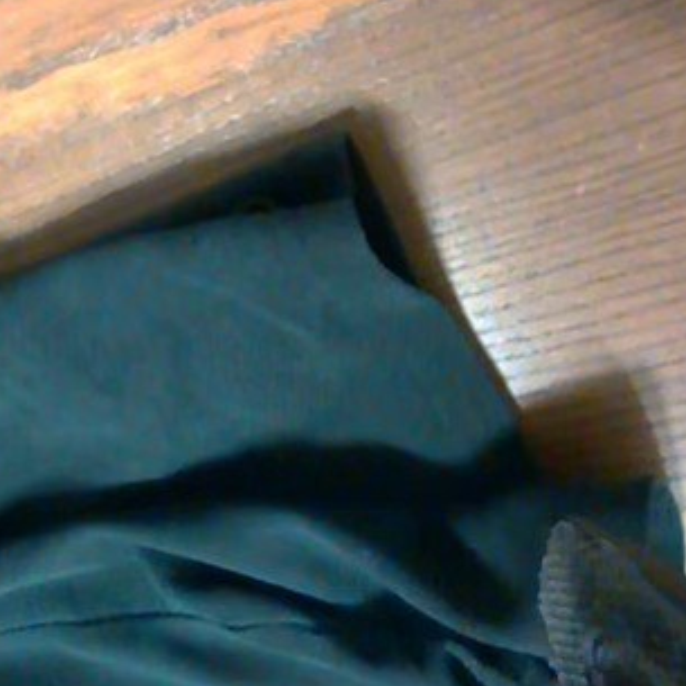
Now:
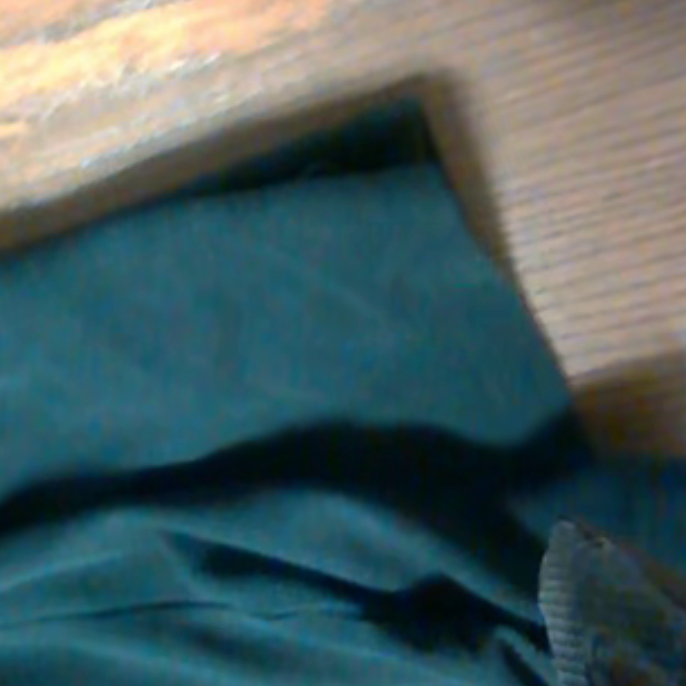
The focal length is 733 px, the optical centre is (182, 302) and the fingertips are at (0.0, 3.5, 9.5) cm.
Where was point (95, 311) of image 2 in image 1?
[57, 340]
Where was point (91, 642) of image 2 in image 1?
[78, 648]
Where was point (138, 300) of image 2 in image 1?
[94, 329]
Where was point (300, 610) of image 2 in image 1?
[262, 623]
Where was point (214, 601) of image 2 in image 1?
[186, 612]
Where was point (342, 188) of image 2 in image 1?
[265, 224]
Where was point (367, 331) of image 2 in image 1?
[310, 356]
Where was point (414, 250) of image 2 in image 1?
[341, 281]
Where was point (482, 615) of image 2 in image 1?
[427, 630]
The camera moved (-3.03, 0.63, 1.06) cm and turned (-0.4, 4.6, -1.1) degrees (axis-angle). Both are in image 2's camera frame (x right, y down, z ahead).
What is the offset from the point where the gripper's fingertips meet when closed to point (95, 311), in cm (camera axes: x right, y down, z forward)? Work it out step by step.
Same point in image 1: (57, 340)
Lens distortion: small
Corrected for the turn = (57, 340) rotated by (0.4, -4.6, 1.1) degrees = (-5, 332)
Shift in x = -5 - 95 = -100 px
Pixels from centre = -5 - 182 = -187 px
Depth = (focal length * move right - pixels from centre * move ahead) / shift = (733 * (-3.03) - (-187) * 1.06) / (-100) = (-2220.99 - (-198.22)) / (-100) = -2022.77 / (-100) = 20.2 cm
Right of the camera = (x - centre x) * depth / focal length = (95 - 182) * 20.2 / 733 = -2.4 cm
Down from the camera = (y - centre y) * depth / focal length = (311 - 302) * 20.2 / 733 = 0.2 cm
Offset = (right, down, depth) - fingertips = (-2.4, 0.2, 20.2) - (0.0, 3.5, 9.5) = (-2.4, -3.3, 10.7) cm
Is that point where the fingertips would close? no
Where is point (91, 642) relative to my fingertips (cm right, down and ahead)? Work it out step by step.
Same point in image 1: (78, 648)
Lens distortion: small
Corrected for the turn = (78, 648) rotated by (0.4, -4.6, 1.1) degrees = (11, 644)
Shift in x = 11 - 91 = -80 px
Pixels from centre = 11 - 182 = -171 px
Depth = (focal length * move right - pixels from centre * move ahead) / shift = (733 * (-3.03) - (-171) * 1.06) / (-80) = (-2220.99 - (-181.26)) / (-80) = -2039.73 / (-80) = 25.5 cm
Right of the camera = (x - centre x) * depth / focal length = (91 - 182) * 25.5 / 733 = -3.2 cm
Down from the camera = (y - centre y) * depth / focal length = (642 - 302) * 25.5 / 733 = 11.8 cm
Offset = (right, down, depth) - fingertips = (-3.2, 11.8, 25.5) - (0.0, 3.5, 9.5) = (-3.2, 8.3, 16.0) cm
Is that point where the fingertips would close? no
